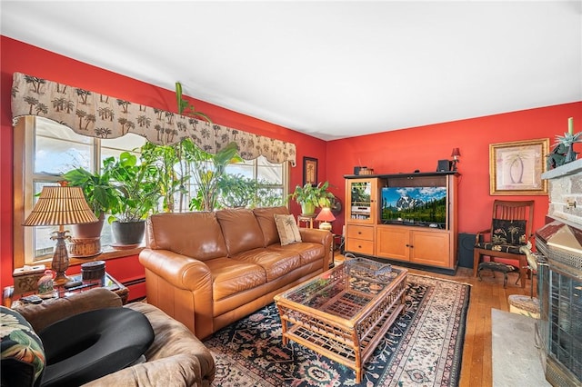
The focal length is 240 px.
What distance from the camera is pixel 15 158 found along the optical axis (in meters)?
1.99

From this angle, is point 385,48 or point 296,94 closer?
point 385,48

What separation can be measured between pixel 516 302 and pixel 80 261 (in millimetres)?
4043

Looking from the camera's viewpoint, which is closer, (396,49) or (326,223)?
(396,49)

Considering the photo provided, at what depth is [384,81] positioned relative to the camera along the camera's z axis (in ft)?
8.63

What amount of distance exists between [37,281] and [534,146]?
5.61 meters

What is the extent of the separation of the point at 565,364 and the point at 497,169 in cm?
309

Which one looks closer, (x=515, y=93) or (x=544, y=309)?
(x=544, y=309)

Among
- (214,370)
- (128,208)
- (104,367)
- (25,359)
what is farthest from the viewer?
(128,208)

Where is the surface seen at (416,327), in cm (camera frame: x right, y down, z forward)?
(108, 115, 209)

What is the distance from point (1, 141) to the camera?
193cm

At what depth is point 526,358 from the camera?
154cm

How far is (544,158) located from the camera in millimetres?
3287

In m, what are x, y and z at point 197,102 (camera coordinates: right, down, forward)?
(-1.22, -1.20, 3.20)

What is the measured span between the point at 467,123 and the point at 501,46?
2142 mm

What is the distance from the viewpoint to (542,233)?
166cm

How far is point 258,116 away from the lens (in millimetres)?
3910

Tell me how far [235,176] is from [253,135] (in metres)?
0.71

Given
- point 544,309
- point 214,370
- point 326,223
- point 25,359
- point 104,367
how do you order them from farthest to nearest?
point 326,223
point 544,309
point 214,370
point 104,367
point 25,359

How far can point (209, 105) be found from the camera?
3.33 meters

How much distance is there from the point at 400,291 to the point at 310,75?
230cm

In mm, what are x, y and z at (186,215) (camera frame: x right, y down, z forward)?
(-1087, 233, 2555)

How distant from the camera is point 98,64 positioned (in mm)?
2354
